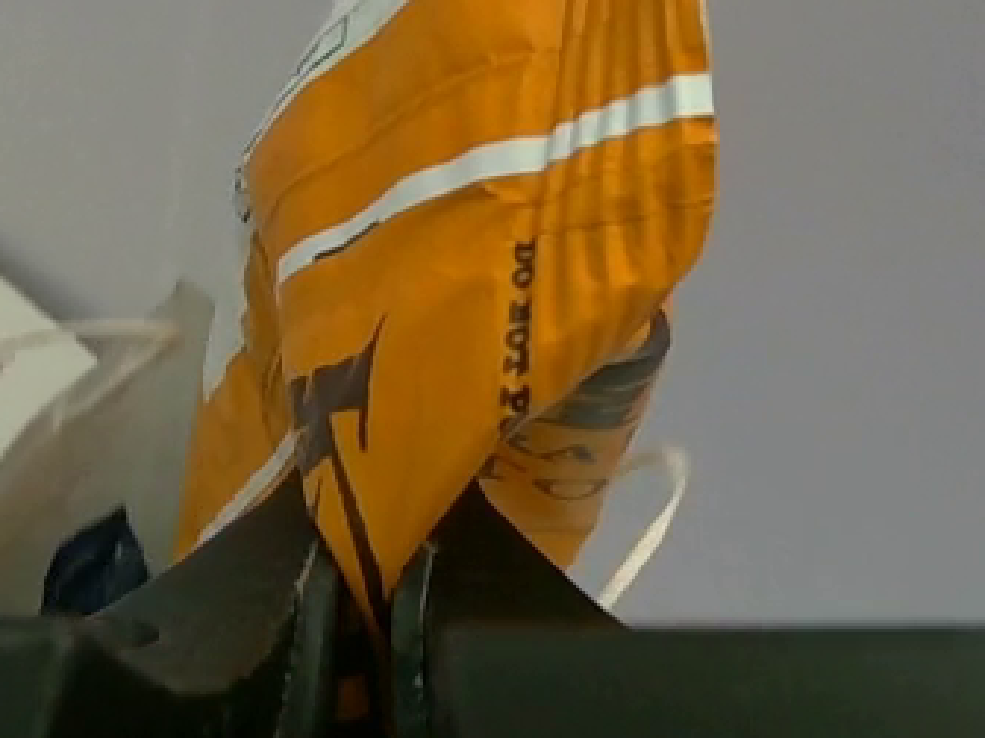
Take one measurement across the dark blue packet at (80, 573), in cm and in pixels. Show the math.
Real size: about 3.2 cm
Edge pixels: (41, 596), (138, 541)
Size in pixels = sqrt((138 - 41)^2 + (596 - 541)^2) = 112 px
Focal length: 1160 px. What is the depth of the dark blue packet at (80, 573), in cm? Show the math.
Distance = focal length * real size / size in pixels = 1160 * 3.2 / 112 = 33.1 cm
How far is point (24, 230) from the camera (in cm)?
68.3
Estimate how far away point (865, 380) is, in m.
0.397
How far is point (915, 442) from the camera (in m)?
0.397
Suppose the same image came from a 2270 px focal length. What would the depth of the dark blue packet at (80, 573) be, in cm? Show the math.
Distance = focal length * real size / size in pixels = 2270 * 3.2 / 112 = 64.9 cm
